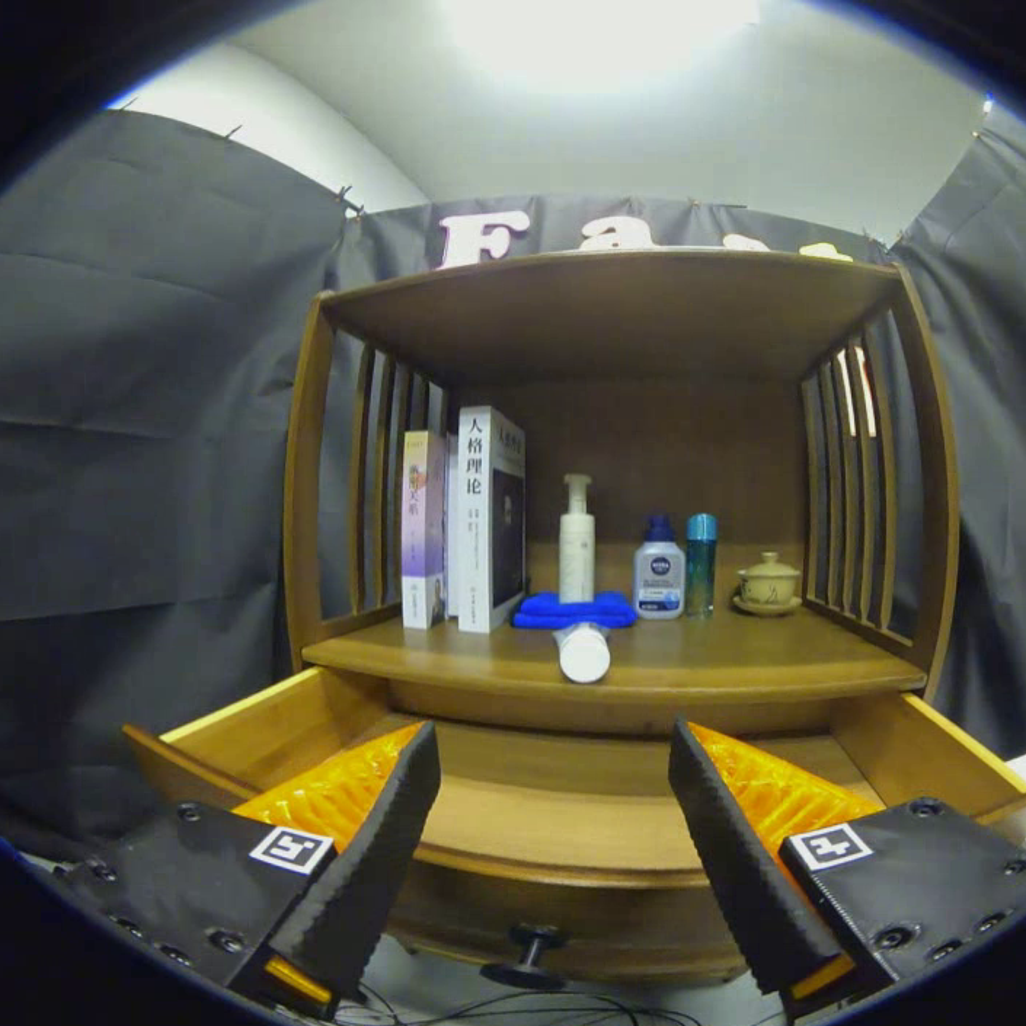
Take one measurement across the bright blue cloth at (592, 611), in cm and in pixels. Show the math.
Real span ≈ 13.1 cm
Endpoints: (515, 611), (635, 611)
Apparent span = 635 - 515 = 120 px
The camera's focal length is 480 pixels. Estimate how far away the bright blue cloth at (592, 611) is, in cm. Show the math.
Distance from the camera = focal length × real span / apparent span = 480 × 13.1 / 120 = 52.4 cm
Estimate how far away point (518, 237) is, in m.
1.151
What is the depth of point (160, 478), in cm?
64.2
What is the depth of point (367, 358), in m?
0.470
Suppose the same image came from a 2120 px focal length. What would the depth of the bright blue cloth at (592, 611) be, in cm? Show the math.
Distance from the camera = focal length × real span / apparent span = 2120 × 13.1 / 120 = 231.4 cm
